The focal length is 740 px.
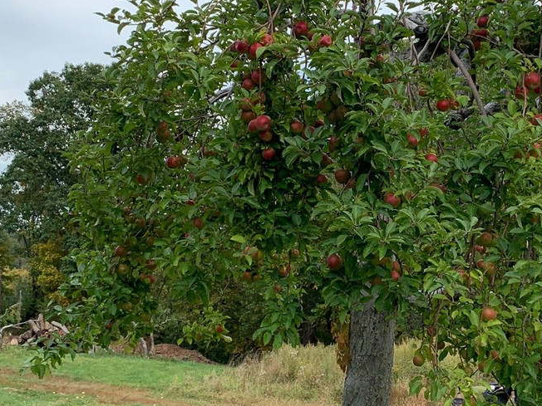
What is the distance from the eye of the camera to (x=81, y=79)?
26.3 meters

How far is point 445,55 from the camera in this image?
4.16m

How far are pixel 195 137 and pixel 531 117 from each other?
5.78 feet

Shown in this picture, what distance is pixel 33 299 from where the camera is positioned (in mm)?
33460

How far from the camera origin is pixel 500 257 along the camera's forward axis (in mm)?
2746

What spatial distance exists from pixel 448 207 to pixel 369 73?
2.13 ft

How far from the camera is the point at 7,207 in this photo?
29877mm

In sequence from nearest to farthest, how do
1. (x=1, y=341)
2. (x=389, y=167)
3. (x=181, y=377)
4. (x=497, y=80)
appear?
(x=389, y=167) → (x=497, y=80) → (x=181, y=377) → (x=1, y=341)

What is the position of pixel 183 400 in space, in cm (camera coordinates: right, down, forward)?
(-162, 369, 1419)

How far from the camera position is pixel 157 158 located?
12.5 ft

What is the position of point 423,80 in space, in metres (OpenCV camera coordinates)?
(0.71, -0.57, 3.40)

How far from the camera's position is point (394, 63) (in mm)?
3095

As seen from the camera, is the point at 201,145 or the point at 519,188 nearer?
the point at 519,188

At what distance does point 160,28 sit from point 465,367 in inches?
83.3

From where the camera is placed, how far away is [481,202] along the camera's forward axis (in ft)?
9.55

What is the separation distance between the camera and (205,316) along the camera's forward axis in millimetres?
4879

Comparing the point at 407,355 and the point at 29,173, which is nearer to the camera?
the point at 407,355

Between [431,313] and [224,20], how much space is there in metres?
1.85

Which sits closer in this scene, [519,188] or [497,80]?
[519,188]

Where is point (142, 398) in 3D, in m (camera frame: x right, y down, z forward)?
(-2.36, 3.63, 14.13)

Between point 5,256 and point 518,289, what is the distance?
32.0 meters

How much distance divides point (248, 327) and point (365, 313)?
17.0 meters

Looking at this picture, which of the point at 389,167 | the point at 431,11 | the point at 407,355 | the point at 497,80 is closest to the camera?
the point at 389,167
